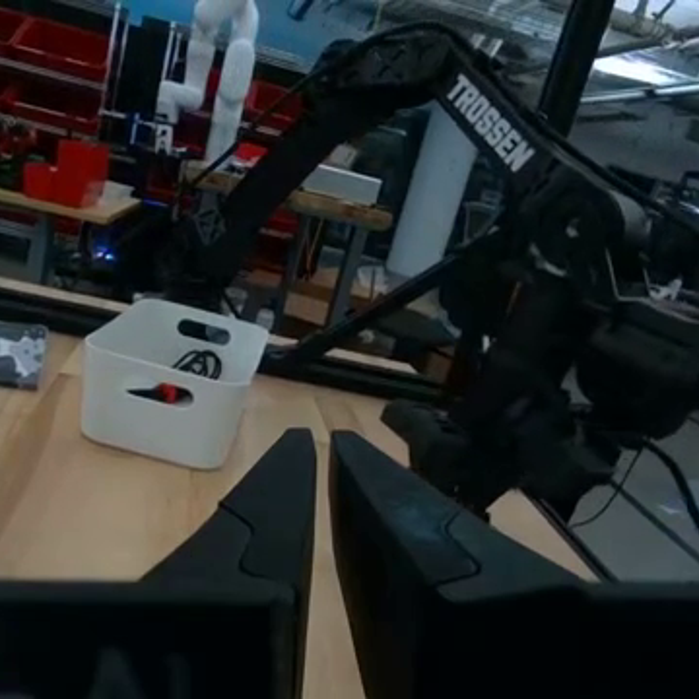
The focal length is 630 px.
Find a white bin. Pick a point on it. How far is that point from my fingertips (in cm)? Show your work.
Where the fingertips would meet: at (330, 464), depth ≈ 11.0 cm
White bin: at (183, 433), depth ≈ 51.8 cm
Ahead = object depth - fingertip depth = 51.8 - 11.0 = 40.8 cm
Right of the fingertips ≈ -8.3 cm
Down from the fingertips ≈ 4.6 cm
Straight-line distance = sqrt(ahead^2 + right^2 + down^2) = sqrt(40.8^2 + (-8.3)^2 + 4.6^2) = 41.9 cm
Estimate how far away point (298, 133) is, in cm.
59.6
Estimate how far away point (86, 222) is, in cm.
205.2
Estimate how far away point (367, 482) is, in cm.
8.4
